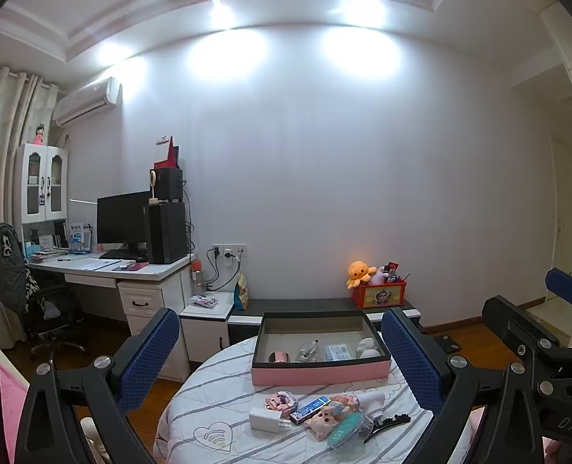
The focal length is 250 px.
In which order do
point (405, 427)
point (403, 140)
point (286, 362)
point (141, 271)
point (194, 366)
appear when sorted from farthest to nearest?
point (403, 140), point (194, 366), point (141, 271), point (286, 362), point (405, 427)

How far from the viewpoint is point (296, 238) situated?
157.6 centimetres

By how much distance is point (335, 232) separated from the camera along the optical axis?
1.566 m

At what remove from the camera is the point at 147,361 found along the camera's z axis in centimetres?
7.1

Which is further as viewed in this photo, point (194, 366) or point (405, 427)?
point (194, 366)

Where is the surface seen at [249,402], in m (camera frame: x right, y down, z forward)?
(-0.062, 0.297, 0.350)

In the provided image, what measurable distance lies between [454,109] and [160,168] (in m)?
2.213

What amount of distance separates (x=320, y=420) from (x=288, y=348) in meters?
0.252

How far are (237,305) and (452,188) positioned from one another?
1.735 m

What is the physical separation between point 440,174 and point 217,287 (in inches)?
70.87

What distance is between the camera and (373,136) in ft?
4.937

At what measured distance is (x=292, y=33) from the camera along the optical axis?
1.446 meters

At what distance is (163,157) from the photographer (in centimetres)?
130.7

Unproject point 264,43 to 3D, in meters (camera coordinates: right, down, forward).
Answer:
(-0.151, -1.441, 1.460)

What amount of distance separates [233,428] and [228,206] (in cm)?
139.9

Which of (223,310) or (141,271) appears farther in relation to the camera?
(223,310)

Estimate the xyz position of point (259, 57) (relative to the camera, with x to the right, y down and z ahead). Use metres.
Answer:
(-0.187, -1.299, 1.473)

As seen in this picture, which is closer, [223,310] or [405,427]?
[405,427]

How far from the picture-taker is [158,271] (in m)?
1.125

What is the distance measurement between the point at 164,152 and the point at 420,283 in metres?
1.954

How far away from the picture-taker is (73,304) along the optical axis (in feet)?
4.026

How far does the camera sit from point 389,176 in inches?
60.02

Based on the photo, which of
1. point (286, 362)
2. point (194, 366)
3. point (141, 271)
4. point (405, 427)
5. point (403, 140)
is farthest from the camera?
point (403, 140)
